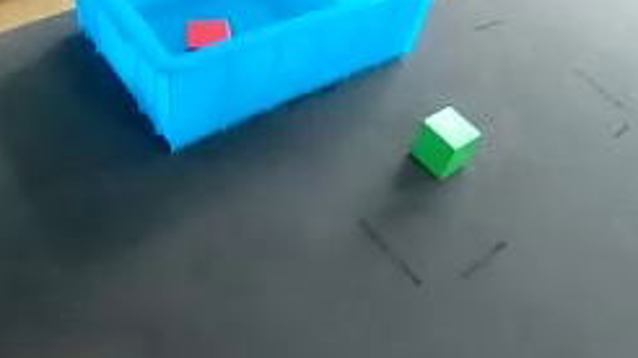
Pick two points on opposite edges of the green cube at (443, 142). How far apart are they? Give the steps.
Actual size ≈ 4.2 cm
Opposite edges: (422, 165), (467, 119)
Size in the image = √((467 - 422)² + (165 - 119)²) = 64 px
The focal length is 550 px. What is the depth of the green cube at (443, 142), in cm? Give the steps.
Distance = focal length · actual size / size in the image = 550 · 4.2 / 64 = 36.1 cm
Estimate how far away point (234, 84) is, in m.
0.31
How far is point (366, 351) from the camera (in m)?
0.27
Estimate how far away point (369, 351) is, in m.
0.27
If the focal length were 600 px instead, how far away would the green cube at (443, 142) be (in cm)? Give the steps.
Distance = focal length · actual size / size in the image = 600 · 4.2 / 64 = 39.4 cm
